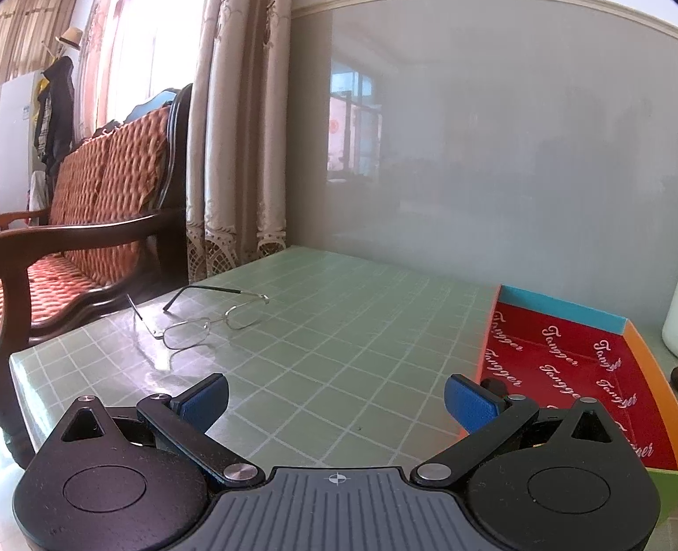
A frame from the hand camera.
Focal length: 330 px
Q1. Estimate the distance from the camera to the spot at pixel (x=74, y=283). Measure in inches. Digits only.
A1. 32.4

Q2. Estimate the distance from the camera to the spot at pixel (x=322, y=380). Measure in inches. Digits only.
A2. 10.1

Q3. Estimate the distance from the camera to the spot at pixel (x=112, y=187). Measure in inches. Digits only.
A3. 32.7

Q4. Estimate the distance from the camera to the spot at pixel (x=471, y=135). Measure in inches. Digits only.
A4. 18.8

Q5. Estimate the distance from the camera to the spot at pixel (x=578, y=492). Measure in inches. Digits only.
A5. 1.6

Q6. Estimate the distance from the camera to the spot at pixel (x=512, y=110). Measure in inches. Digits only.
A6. 16.9

